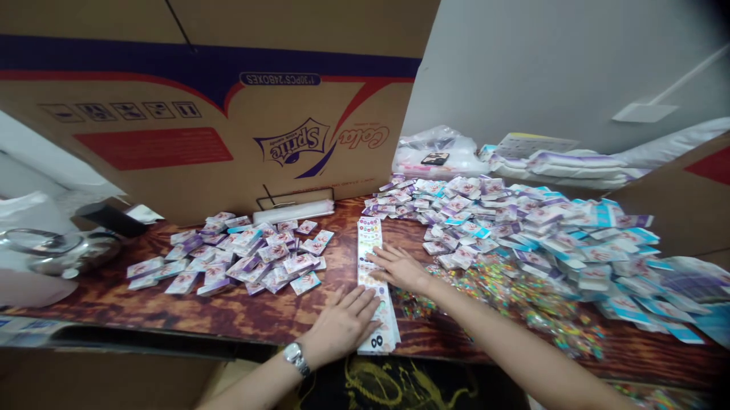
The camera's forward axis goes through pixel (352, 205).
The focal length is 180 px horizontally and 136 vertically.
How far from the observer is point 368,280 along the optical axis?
1.261 feet

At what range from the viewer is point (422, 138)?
80.9 centimetres

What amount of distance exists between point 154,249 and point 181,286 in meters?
0.212

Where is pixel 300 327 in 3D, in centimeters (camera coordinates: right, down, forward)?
(-10.2, 31.9, 35.2)

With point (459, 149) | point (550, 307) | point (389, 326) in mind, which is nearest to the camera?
point (389, 326)

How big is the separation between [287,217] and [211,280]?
0.874 ft

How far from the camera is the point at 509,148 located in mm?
638

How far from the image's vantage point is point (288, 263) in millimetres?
402

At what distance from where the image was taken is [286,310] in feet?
1.241

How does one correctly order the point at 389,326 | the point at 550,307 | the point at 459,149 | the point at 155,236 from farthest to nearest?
the point at 459,149, the point at 155,236, the point at 550,307, the point at 389,326

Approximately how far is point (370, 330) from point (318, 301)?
0.138m

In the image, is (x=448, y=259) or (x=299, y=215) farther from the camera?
(x=299, y=215)

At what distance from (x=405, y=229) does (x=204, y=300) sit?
1.825ft

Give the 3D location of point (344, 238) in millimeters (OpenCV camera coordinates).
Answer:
(-24, 131, 533)

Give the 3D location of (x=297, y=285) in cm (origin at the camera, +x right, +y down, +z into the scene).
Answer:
(-12.4, 23.8, 40.0)

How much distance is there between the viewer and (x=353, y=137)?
470 mm

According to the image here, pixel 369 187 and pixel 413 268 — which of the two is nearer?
pixel 413 268

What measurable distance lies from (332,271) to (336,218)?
0.222 metres

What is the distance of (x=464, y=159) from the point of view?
65.5cm

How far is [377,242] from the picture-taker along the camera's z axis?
0.463m

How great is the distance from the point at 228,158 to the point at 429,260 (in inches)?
23.78

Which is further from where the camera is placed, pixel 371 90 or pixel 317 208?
pixel 317 208

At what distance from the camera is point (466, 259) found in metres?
0.440
